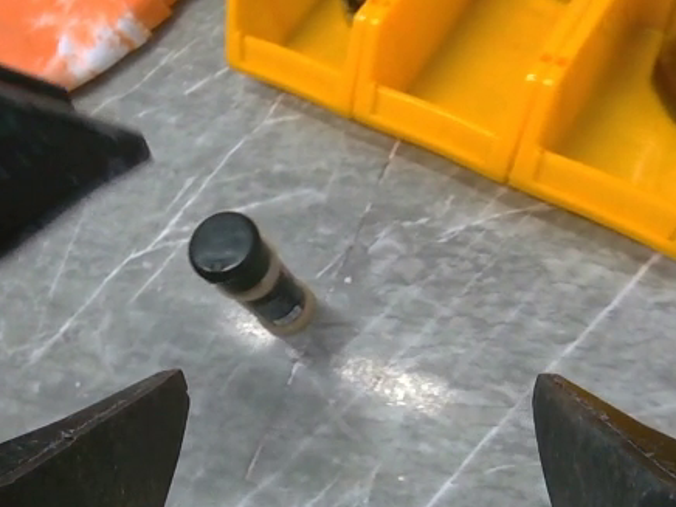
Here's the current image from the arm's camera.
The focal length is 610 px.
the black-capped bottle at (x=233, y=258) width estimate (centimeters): 3.4
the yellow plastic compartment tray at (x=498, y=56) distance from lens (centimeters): 45.2
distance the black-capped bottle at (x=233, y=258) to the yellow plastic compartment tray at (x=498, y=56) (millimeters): 268
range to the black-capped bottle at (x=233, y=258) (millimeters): 316
